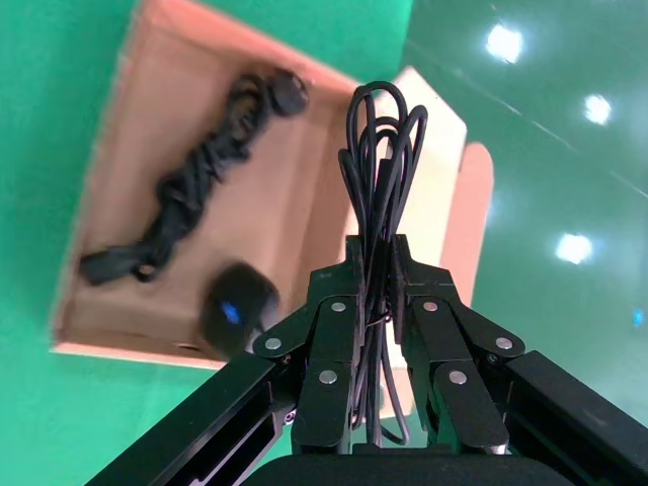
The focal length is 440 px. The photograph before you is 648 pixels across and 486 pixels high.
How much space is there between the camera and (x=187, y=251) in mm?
343

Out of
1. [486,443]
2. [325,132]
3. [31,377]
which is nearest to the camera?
[486,443]

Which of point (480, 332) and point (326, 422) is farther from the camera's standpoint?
point (480, 332)

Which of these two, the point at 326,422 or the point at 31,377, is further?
the point at 31,377

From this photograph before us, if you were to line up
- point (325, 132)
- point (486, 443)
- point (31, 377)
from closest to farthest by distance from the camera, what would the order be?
point (486, 443)
point (31, 377)
point (325, 132)

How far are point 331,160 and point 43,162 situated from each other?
215 millimetres

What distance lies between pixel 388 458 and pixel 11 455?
1.066 ft

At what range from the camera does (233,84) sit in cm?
35.5

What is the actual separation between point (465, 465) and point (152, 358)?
268 millimetres

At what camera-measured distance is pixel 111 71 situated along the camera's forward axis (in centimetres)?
31.5

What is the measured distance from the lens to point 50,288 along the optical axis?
0.985 ft

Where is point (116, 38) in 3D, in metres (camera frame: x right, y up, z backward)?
(-0.144, 0.142, -0.317)

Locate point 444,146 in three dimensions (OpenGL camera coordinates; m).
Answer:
(0.133, 0.106, -0.477)

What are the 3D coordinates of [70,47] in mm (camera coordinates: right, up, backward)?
(-168, 130, -303)

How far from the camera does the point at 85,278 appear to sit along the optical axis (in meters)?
0.308

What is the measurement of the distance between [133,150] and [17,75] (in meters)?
0.077

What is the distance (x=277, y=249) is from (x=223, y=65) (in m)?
0.153

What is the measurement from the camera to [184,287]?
342mm

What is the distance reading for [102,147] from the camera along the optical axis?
1.012ft

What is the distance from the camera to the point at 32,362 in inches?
11.68

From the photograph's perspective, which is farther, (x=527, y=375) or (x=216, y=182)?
(x=216, y=182)

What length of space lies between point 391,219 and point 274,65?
24.8 centimetres

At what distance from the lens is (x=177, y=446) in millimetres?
76
